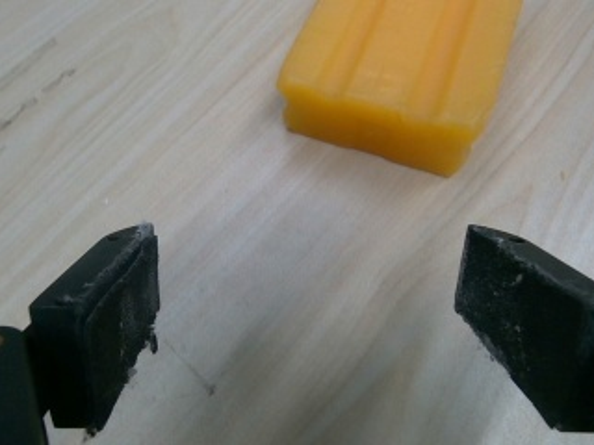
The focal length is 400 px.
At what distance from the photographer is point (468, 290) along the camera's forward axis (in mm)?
95

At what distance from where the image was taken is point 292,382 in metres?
0.129

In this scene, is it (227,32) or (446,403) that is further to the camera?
(227,32)

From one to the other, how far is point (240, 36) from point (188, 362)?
15.1 centimetres

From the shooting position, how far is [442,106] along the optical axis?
129 millimetres

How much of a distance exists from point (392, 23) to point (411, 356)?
0.371 feet

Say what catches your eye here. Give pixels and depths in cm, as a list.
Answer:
- block (405, 78): 13.3 cm

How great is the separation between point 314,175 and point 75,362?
113 mm

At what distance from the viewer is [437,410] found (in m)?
0.123

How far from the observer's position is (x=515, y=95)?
0.168 metres

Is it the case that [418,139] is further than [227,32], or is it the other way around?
[227,32]

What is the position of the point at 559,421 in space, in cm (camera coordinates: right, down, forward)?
(4.5, 3.4, 7.1)

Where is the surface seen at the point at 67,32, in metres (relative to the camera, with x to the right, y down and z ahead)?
(-0.122, -0.101, 0.206)

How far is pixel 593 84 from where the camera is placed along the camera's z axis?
0.167m

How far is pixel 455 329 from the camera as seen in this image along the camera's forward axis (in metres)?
0.132

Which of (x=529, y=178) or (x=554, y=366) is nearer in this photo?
(x=554, y=366)

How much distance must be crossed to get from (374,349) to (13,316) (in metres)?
0.131

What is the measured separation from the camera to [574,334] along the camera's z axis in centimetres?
6.8
